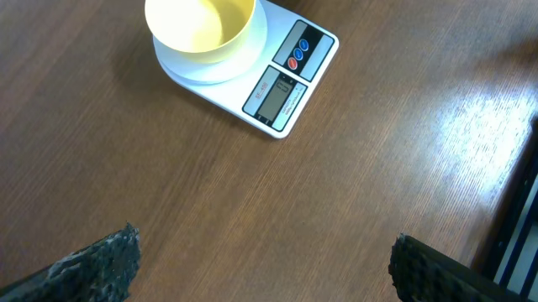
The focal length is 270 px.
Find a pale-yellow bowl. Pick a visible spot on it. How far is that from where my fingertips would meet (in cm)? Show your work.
Where the fingertips would meet: at (266, 247), depth ≈ 9.5 cm
Pale-yellow bowl: at (200, 26), depth ≈ 33.0 cm
Ahead = object depth − fingertip depth = 33.0 − 9.5 = 23.5 cm
Right of the fingertips ≈ -8.3 cm
Down from the fingertips ≈ -18.6 cm
Total distance = √(ahead² + right² + down²) = √(23.5² + (-8.3)² + (-18.6)²) = 31.1 cm
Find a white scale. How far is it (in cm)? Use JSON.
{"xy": [261, 84], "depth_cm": 33.1}
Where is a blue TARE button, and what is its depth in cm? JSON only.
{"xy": [303, 43], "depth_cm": 34.1}
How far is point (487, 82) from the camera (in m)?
0.338
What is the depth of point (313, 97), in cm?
34.7
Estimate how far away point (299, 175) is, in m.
0.328
